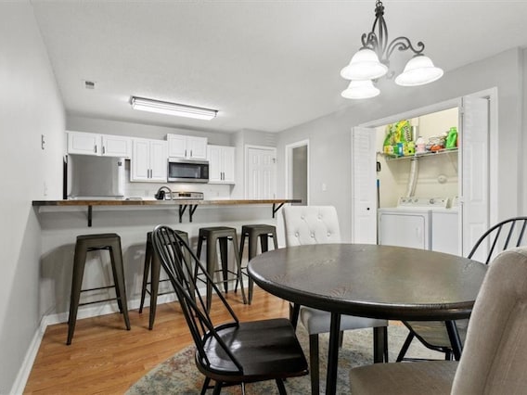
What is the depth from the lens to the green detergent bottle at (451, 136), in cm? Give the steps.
Edge pixels: (452, 126), (450, 149)
Actual size parallel to the image plane ≈ 29.4 cm
Size in the image = √((452 - 450)² + (149 - 126)²) = 23 px
Focal length ≈ 300 px
Depth = focal length × actual size / size in the image = 300 × 29.4 / 23 = 383.5 cm
